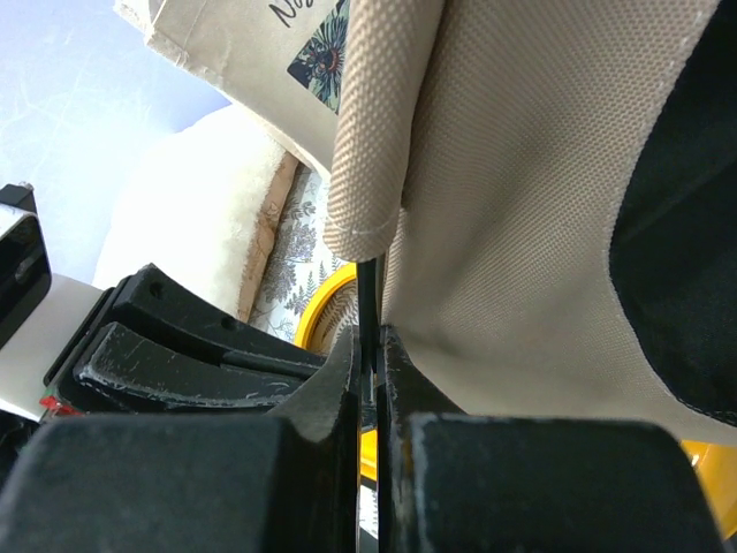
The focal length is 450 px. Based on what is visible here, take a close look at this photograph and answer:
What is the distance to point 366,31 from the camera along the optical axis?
2.84 inches

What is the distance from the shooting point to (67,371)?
0.504 ft

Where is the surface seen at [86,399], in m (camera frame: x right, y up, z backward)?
(-0.099, -0.041, -0.154)

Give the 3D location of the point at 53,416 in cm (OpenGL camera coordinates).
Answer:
(-10.9, -4.6, -15.2)

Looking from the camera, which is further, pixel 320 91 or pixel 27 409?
pixel 320 91

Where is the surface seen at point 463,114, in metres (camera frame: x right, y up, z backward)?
(0.019, 0.034, -0.093)

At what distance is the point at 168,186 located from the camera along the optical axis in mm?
587

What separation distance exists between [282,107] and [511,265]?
0.317 meters

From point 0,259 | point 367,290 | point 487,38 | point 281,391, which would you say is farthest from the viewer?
point 281,391

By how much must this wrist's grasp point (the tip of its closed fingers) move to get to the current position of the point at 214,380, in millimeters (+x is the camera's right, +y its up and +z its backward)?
(-60, -19, -26)

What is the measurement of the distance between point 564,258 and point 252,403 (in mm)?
125

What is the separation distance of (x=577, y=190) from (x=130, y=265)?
1.941 feet

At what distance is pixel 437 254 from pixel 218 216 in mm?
421

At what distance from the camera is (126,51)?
0.690 meters

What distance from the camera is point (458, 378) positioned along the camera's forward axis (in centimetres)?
16.9

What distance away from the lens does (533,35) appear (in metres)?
0.086

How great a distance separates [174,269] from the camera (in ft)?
1.606

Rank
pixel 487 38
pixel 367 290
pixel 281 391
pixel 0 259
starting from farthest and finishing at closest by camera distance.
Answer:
pixel 281 391, pixel 0 259, pixel 367 290, pixel 487 38

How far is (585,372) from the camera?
6.41 inches

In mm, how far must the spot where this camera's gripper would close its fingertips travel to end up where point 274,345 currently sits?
62

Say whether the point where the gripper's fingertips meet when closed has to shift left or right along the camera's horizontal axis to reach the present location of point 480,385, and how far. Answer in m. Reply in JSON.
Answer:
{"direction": "right", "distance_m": 0.043}

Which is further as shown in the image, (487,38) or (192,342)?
(192,342)

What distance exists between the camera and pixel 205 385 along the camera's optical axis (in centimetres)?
17.2

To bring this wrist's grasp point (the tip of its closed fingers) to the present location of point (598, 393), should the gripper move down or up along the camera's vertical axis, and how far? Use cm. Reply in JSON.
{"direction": "down", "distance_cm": 2.3}

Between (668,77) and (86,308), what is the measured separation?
0.206 m

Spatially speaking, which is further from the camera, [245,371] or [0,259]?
[245,371]

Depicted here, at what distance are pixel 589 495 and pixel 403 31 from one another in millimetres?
70
